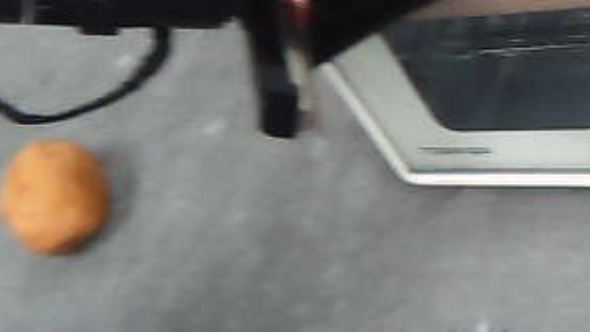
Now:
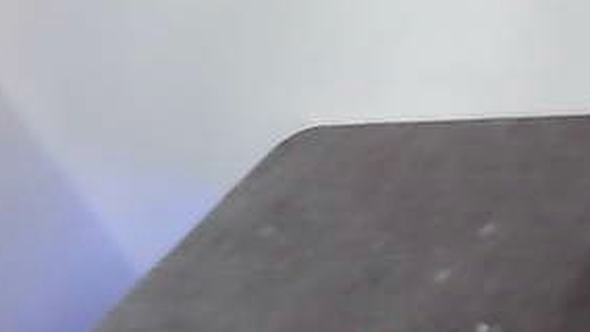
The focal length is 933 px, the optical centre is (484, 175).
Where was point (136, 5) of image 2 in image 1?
out of view
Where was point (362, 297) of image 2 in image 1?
[33, 104]
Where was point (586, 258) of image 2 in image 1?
hidden
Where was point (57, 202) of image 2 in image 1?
out of view
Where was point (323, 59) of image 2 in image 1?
out of view
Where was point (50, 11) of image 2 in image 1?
out of view
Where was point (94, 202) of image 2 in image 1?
out of view
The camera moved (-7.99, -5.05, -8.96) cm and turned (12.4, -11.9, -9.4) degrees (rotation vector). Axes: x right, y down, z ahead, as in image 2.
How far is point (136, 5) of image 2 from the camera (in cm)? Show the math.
Same point in image 1: out of view, so can't triangulate
Depth: about 124.6 cm
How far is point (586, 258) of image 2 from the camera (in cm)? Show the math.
Same point in image 1: hidden, so can't triangulate
Depth: about 82.9 cm
